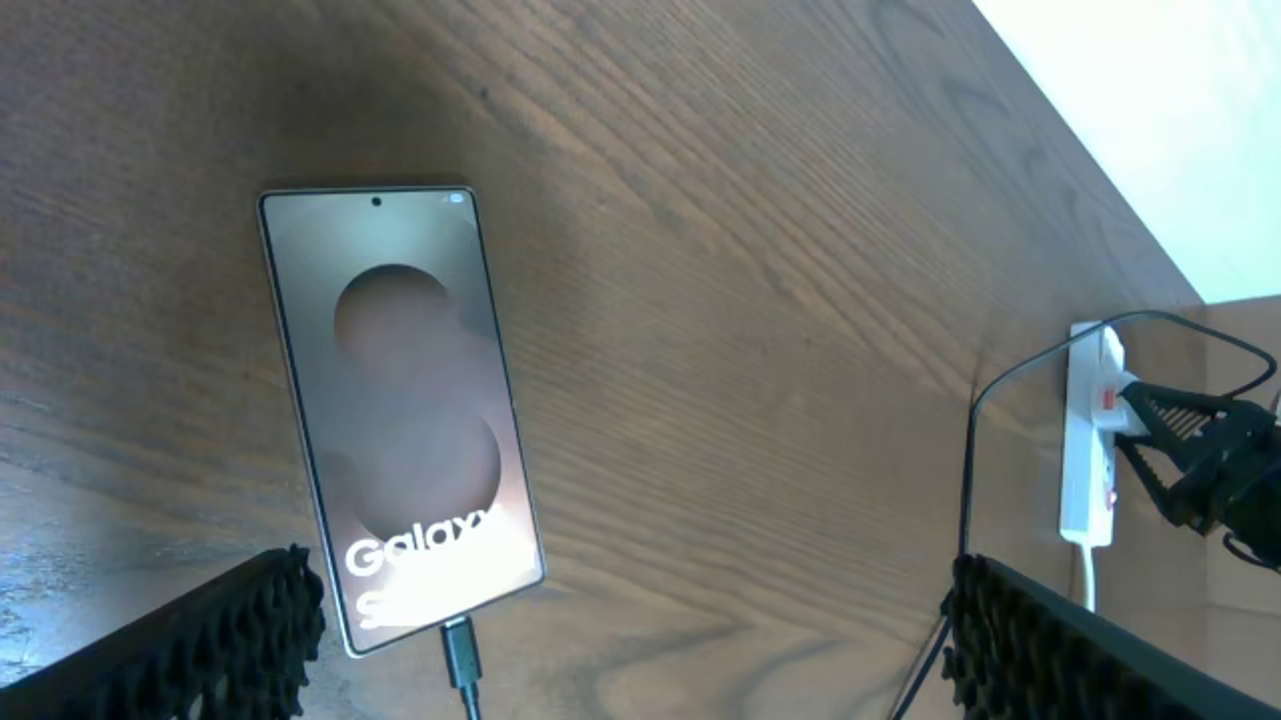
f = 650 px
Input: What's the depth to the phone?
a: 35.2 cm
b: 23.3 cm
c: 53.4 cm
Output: b
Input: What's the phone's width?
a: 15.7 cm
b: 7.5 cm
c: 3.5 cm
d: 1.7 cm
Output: b
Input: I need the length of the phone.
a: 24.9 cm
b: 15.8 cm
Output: b
